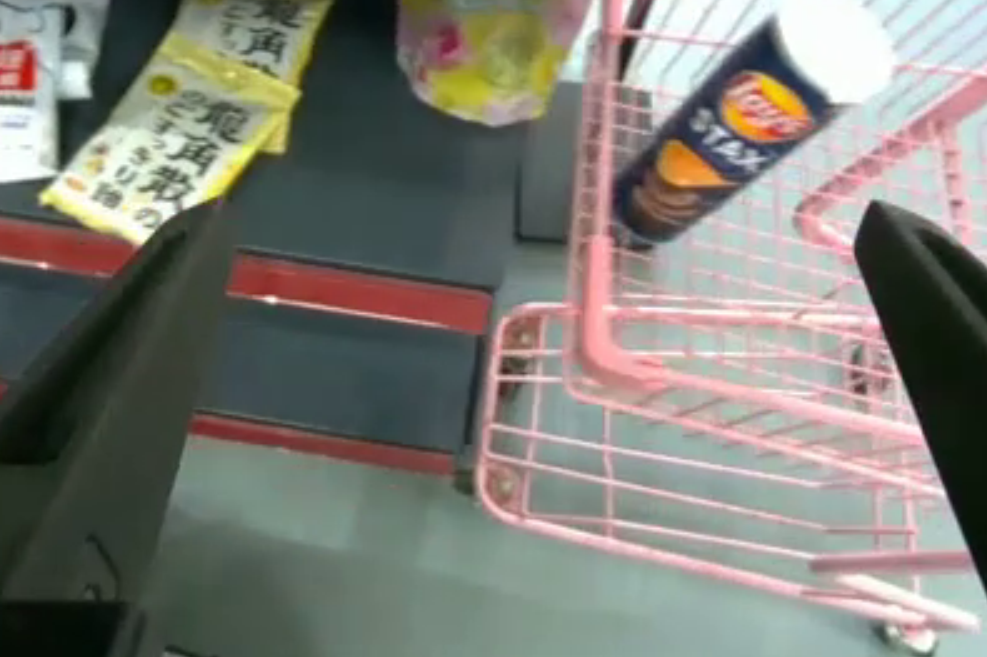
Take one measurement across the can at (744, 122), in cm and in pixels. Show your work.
Real span ≈ 6.5 cm
Opposite edges: (710, 74), (774, 163)
Apparent span = √((774 − 710)² + (163 − 74)²) = 110 px
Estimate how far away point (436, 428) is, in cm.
101.2
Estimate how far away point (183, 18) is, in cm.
73.7
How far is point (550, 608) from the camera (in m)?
1.056
